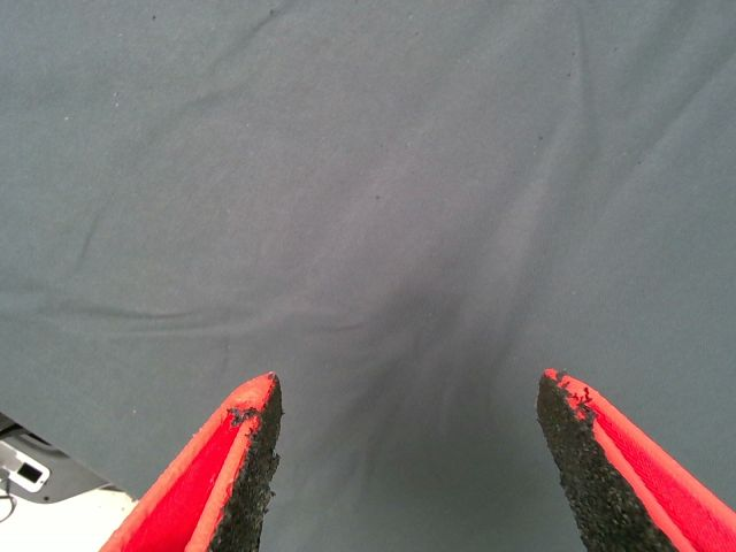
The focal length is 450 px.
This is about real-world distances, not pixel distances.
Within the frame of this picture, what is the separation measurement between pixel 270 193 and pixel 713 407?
231mm

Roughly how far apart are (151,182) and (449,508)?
206 mm

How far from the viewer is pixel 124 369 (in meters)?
0.202

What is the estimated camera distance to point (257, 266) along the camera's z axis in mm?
195

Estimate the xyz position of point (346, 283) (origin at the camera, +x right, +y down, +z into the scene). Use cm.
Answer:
(-1.1, 0.0, 19.7)

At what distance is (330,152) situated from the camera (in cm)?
18.6

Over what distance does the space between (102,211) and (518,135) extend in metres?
0.180

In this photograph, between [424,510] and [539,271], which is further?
[424,510]

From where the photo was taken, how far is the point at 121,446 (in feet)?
0.685

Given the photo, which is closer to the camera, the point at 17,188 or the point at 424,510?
the point at 17,188

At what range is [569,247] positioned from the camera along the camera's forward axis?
7.71 inches

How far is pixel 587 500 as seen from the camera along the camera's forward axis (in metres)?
0.075

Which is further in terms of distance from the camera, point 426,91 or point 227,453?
point 426,91

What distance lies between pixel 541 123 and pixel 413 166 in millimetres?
57

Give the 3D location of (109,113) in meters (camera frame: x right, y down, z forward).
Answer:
(-0.108, -0.071, 0.181)

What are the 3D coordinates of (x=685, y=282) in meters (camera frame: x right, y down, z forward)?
(0.144, -0.001, 0.200)

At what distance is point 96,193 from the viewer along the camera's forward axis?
7.38 inches

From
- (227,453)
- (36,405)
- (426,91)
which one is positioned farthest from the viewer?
(36,405)

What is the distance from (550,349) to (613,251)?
5.2cm

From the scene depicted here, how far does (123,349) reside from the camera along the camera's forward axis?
20.0 cm

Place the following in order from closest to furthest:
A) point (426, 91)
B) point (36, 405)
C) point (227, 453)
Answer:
1. point (227, 453)
2. point (426, 91)
3. point (36, 405)

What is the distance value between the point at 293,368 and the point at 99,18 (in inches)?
6.48

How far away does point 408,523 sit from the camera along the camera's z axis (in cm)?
21.9
